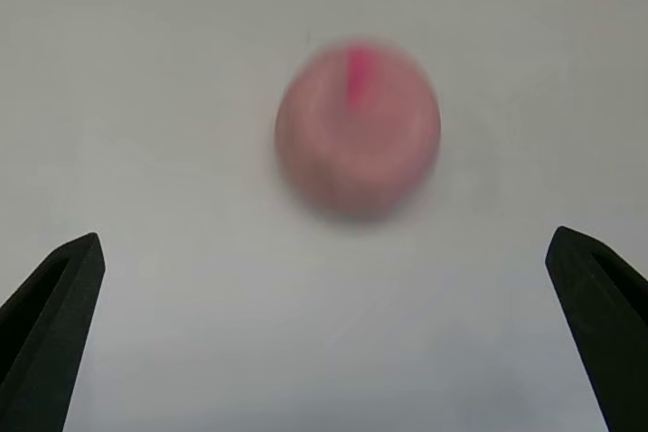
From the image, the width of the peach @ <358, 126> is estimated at 2.6 inches.
